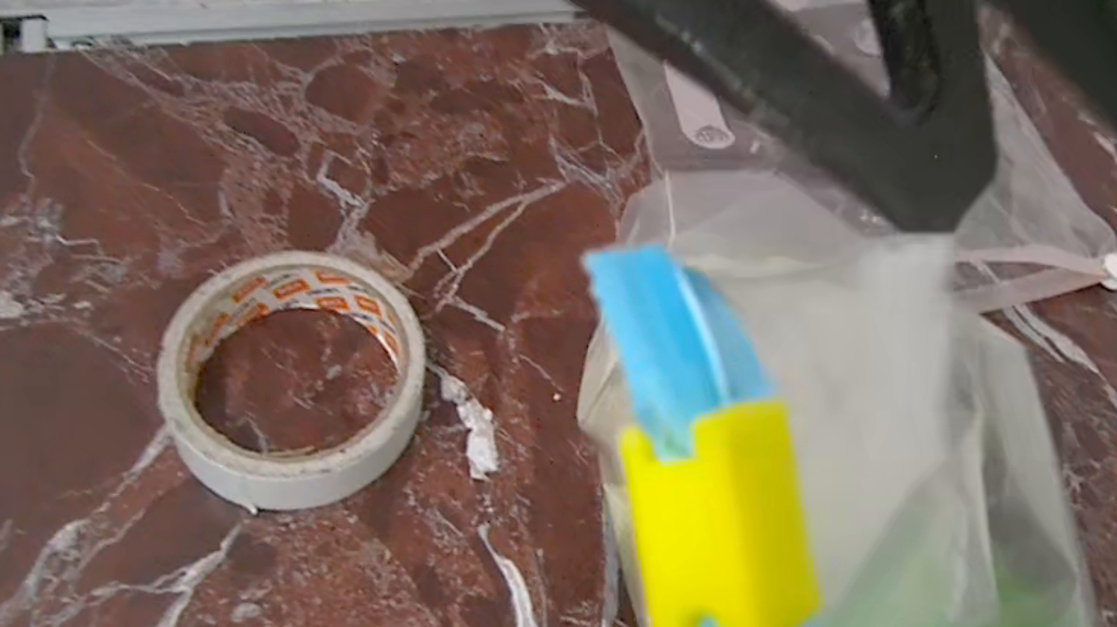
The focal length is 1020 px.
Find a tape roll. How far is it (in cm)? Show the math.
Position in the image: (291, 280)
Opposite edges: (292, 252), (292, 509)
Apparent span = 509 - 252 = 257 px
Real span ≈ 9.6 cm
Depth = focal length × real span / apparent span = 1020 × 9.6 / 257 = 38.1 cm
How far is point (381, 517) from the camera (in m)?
0.378
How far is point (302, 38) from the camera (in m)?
0.504
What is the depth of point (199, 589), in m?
0.349
